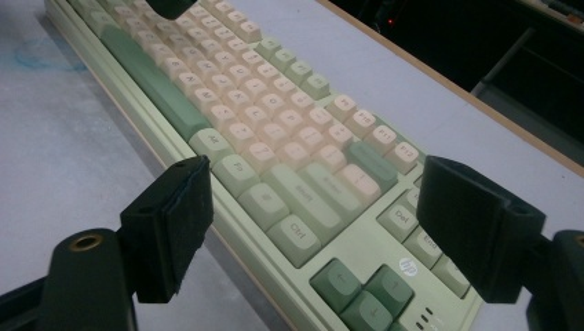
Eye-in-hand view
The keyboard at (276, 138) — depth?
18.3 cm
quick check: the spot at (201, 269) or the spot at (468, 235) closer to cam?
The spot at (468, 235)
the depth at the spot at (48, 82)?
20.0 cm
Distance from the keyboard at (276, 138) to the spot at (106, 178)?
9.8 cm
Tell me: the spot at (159, 311) or the spot at (223, 168), which is nearer the camera?
The spot at (159, 311)
